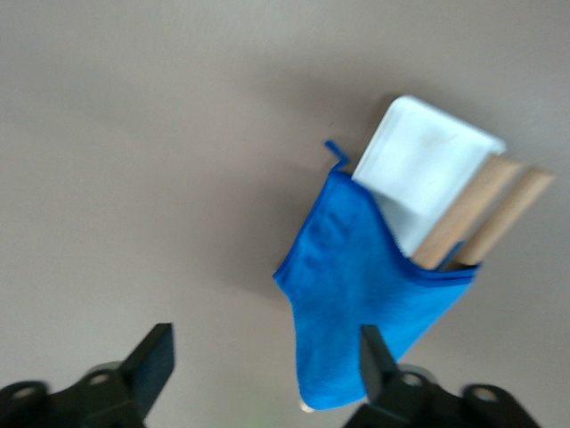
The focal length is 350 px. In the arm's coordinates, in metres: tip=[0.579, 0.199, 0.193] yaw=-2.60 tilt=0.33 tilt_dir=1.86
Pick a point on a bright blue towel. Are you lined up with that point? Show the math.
Bright blue towel: at (345, 276)
Where the gripper would land: (293, 201)
Offset right in the image ≈ 0.047 m
Offset up in the image ≈ -0.038 m
Image right, in the arm's axes = (cos(yaw), sin(yaw)) = (cos(-2.60), sin(-2.60)) = (-0.857, -0.516)
Image up, in the arm's axes = (-sin(yaw), cos(yaw)) = (0.516, -0.857)
Move = offset right * image right + offset up * image up = 0.047 * (-0.857, -0.516) + (-0.038) * (0.516, -0.857) = (-0.060, 0.008) m
New position = tip + move = (0.579, 0.199) + (-0.060, 0.008) = (0.519, 0.207) m
Distance to move = sqrt((-0.060)^2 + 0.008^2) = 0.061 m
Lined up (within 0.02 m)? 0.061 >= 0.02, so no
